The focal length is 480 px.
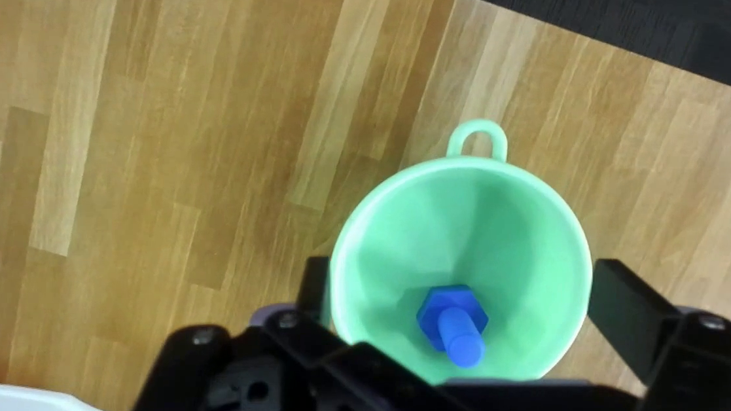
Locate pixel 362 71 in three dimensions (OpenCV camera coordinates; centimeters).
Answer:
(-0.2, -8.8, 31.7)

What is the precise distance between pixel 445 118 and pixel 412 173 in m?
0.066

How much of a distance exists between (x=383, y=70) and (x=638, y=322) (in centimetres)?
23.0

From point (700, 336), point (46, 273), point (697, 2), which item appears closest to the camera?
point (700, 336)

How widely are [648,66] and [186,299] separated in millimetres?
354

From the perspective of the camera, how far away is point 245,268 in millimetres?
343

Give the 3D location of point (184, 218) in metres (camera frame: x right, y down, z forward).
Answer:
(-0.126, 0.009, 0.336)

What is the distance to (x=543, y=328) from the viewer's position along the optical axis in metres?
0.319

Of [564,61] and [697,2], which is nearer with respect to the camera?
[564,61]

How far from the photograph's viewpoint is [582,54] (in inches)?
12.36

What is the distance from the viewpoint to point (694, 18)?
3.340 feet

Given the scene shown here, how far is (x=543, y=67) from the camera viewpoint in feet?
1.035

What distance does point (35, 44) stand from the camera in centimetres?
31.5

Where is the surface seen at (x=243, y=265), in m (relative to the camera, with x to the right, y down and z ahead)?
(-0.087, 0.043, 0.343)

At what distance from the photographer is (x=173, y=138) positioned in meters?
0.325

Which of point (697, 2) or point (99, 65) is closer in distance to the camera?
point (99, 65)

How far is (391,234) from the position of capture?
337 mm

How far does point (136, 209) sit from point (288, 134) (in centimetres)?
11.8

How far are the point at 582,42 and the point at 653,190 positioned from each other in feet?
0.373

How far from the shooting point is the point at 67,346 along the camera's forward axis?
13.96 inches

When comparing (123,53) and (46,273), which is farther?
(46,273)

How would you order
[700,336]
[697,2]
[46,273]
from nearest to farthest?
[700,336] < [46,273] < [697,2]

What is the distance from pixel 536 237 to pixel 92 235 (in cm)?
30.8
